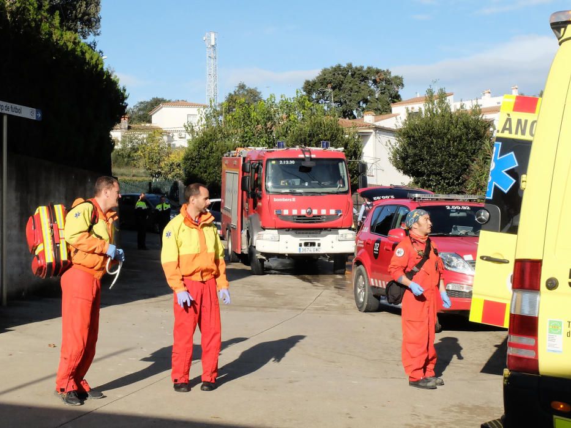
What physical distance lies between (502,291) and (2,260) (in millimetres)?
7018

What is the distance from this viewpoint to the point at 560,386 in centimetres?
383

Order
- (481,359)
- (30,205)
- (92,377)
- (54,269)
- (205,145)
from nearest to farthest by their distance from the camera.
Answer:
(54,269) < (92,377) < (481,359) < (30,205) < (205,145)

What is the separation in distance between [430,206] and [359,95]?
69.9 meters

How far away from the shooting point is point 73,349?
587cm

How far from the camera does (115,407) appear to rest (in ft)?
19.8

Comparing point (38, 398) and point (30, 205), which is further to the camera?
point (30, 205)

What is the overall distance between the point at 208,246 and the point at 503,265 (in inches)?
97.6

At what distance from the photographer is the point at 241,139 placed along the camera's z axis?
46.1 meters

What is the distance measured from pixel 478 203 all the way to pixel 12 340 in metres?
6.88

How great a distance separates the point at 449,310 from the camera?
9695mm

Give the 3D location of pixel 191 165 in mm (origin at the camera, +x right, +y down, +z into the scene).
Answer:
(-5623, -2903, 45000)

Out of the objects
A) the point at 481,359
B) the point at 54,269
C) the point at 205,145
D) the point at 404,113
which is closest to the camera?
the point at 54,269

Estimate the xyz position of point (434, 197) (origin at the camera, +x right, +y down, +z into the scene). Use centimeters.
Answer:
(231, -25, 1169)

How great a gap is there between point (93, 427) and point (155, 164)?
56.9 m

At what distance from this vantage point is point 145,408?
6.00 metres

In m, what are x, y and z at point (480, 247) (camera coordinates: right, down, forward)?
(1.63, 0.28, 6.31)

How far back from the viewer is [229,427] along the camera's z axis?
18.3 ft

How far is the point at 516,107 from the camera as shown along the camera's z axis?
6496 mm

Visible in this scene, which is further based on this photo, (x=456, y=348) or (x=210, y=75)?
(x=210, y=75)

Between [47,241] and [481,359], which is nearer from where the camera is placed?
[47,241]

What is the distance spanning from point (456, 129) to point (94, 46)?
16.7 metres

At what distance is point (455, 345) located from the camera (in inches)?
366
